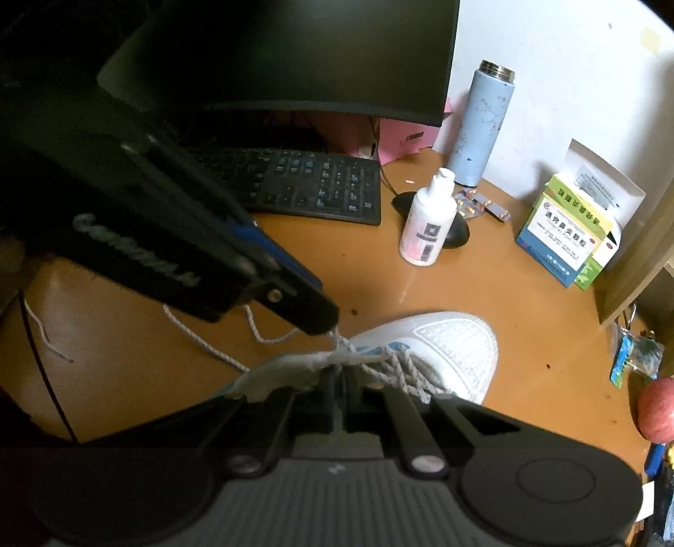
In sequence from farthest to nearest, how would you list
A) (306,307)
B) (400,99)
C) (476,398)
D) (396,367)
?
(400,99) → (476,398) → (396,367) → (306,307)

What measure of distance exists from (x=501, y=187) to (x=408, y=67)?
1.053ft

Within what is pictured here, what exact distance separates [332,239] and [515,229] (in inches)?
11.36

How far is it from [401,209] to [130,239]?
37.5 cm

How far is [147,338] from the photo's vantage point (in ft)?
0.821

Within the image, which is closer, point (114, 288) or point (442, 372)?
point (442, 372)

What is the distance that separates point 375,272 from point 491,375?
0.536ft

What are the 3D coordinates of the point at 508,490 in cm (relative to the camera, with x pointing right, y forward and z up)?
(3.0, 4.1, -3.4)

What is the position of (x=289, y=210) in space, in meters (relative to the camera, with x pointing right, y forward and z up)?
(-0.056, 0.359, 0.102)

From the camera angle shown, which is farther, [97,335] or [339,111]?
[339,111]

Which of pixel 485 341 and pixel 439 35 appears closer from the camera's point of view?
pixel 485 341

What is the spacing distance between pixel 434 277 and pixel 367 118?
267 mm

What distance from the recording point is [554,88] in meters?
0.328

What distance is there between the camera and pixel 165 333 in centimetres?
25.7

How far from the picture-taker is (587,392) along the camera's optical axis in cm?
25.4

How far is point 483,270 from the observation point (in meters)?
0.351

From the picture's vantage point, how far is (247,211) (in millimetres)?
366

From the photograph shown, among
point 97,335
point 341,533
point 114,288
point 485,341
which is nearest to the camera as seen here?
point 341,533

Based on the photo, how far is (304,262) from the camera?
326mm

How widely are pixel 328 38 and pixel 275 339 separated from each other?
0.333 metres

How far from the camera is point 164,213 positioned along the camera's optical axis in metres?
0.058

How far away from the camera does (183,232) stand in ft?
0.201

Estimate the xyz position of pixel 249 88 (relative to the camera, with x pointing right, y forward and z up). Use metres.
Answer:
(-0.104, 0.303, 0.246)
